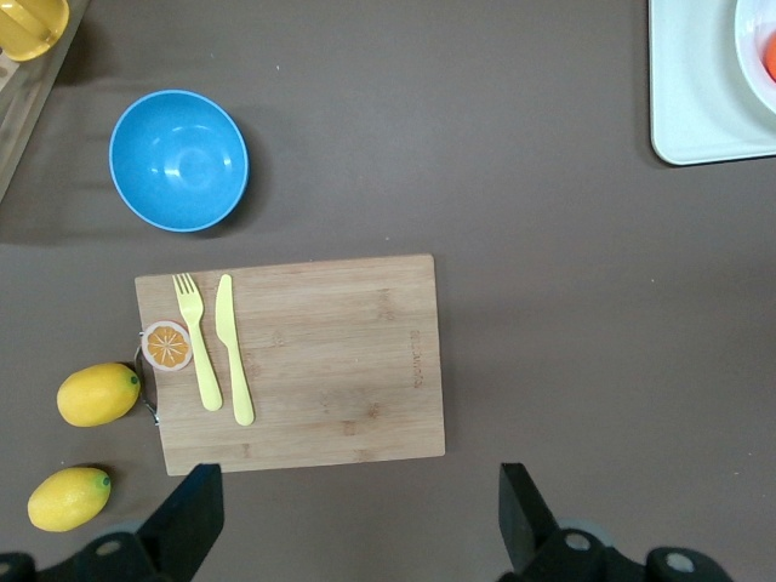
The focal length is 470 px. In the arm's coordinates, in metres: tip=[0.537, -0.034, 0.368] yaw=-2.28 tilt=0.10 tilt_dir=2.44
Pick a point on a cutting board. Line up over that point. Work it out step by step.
Cutting board: at (337, 334)
Where the gripper would land: (382, 291)
Gap right in the image ≈ -0.050 m
Gap up in the image ≈ -0.047 m
Image right, in the arm's axes = (cos(yaw), sin(yaw)) = (cos(-2.28), sin(-2.28)) = (-0.651, -0.759)
Image up, in the arm's axes = (-sin(yaw), cos(yaw)) = (0.759, -0.651)
Move = gap right · image right + gap up · image up = -0.050 · (-0.651, -0.759) + (-0.047) · (0.759, -0.651) = (-0.003, 0.069) m
Target = tip + move = (0.537, -0.034) + (-0.003, 0.069) = (0.534, 0.035) m
Length of the move = √((-0.003)² + 0.069²) = 0.069 m
Lined up to begin with (within 0.02 m)? 0.069 ≥ 0.02, so no
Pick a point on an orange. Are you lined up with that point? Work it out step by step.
Orange: at (165, 342)
Where the gripper would land: (382, 291)
Gap right in the image ≈ -0.242 m
Gap up in the image ≈ -0.052 m
Image right, in the arm's axes = (cos(yaw), sin(yaw)) = (cos(-2.28), sin(-2.28)) = (-0.651, -0.759)
Image up, in the arm's axes = (-sin(yaw), cos(yaw)) = (0.759, -0.651)
Move = gap right · image right + gap up · image up = -0.242 · (-0.651, -0.759) + (-0.052) · (0.759, -0.651) = (0.118, 0.218) m
Target = tip + move = (0.537, -0.034) + (0.118, 0.218) = (0.655, 0.184) m
Length of the move = √(0.118² + 0.218²) = 0.248 m
Lined up (within 0.02 m)? 0.248 ≥ 0.02, so no
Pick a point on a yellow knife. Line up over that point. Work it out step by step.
Yellow knife: at (224, 302)
Where the gripper would land: (382, 291)
Gap right in the image ≈ -0.174 m
Gap up in the image ≈ -0.009 m
Image right, in the arm's axes = (cos(yaw), sin(yaw)) = (cos(-2.28), sin(-2.28)) = (-0.651, -0.759)
Image up, in the arm's axes = (-sin(yaw), cos(yaw)) = (0.759, -0.651)
Move = gap right · image right + gap up · image up = -0.174 · (-0.651, -0.759) + (-0.009) · (0.759, -0.651) = (0.106, 0.138) m
Target = tip + move = (0.537, -0.034) + (0.106, 0.138) = (0.643, 0.104) m
Length of the move = √(0.106² + 0.138²) = 0.174 m
Lined up to begin with (within 0.02 m)? 0.174 ≥ 0.02, so no
